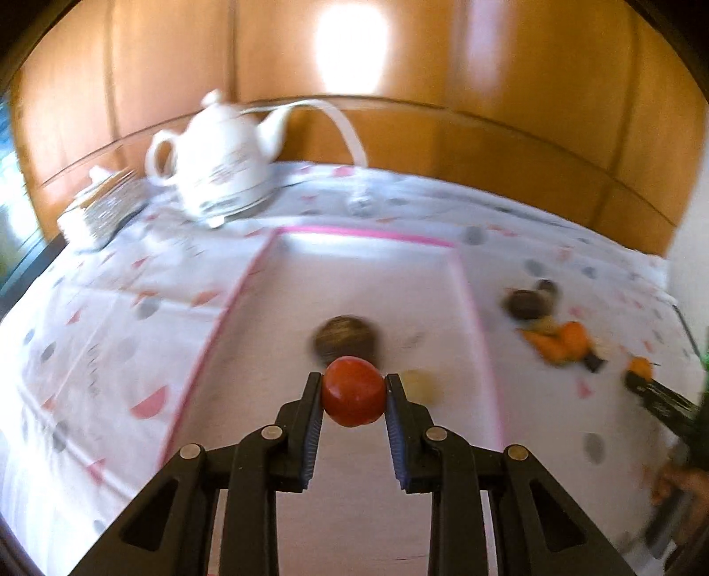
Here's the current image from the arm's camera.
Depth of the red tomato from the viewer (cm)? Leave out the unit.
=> 10.3
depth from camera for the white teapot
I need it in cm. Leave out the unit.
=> 28.7
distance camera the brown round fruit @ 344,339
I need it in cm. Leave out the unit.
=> 17.2
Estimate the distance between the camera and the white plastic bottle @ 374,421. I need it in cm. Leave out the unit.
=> not in the image
